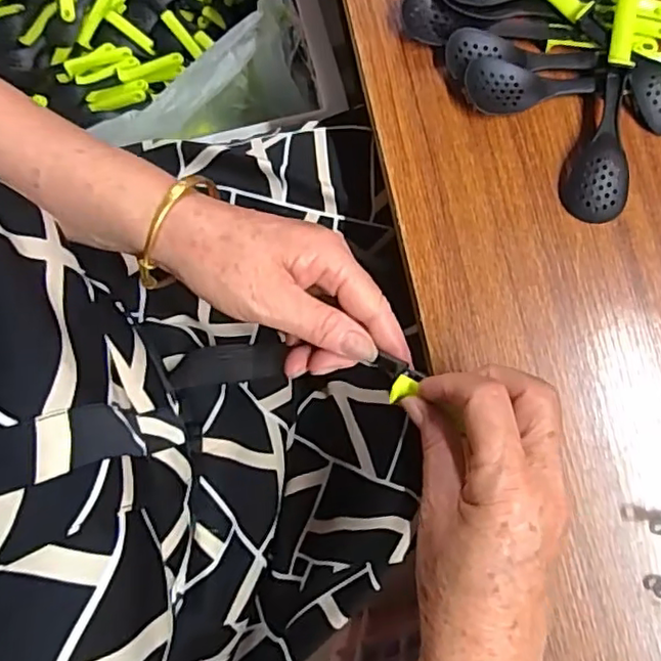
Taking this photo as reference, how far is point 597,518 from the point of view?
36.4 centimetres

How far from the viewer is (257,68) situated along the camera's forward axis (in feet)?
2.152

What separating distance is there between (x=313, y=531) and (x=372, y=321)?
183 millimetres

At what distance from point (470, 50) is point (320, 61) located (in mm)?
325

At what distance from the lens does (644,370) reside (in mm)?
364

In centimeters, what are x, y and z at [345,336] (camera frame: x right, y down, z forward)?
(1.0, 0.2, 33.7)

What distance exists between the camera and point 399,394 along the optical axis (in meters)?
0.331

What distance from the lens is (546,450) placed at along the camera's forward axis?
0.278 metres

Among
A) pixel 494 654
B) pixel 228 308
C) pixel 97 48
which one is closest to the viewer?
pixel 494 654

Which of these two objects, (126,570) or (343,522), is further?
(343,522)

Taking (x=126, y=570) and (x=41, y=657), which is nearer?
(x=41, y=657)

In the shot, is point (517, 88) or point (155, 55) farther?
point (155, 55)

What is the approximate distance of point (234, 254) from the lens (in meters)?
0.318

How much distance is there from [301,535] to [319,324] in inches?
7.23

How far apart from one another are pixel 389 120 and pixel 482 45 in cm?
8.3

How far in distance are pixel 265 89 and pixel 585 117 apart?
41.3 cm

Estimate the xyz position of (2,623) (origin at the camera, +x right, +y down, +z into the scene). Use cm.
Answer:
(-9.1, 8.2, 20.4)

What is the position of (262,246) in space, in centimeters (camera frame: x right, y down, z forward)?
(-3.3, -4.5, 31.9)

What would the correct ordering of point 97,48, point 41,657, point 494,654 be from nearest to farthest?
1. point 41,657
2. point 494,654
3. point 97,48

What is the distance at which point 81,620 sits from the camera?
0.216 metres

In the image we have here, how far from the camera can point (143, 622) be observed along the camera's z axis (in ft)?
0.787

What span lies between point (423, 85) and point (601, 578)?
0.335 m

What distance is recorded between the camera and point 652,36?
0.368 metres
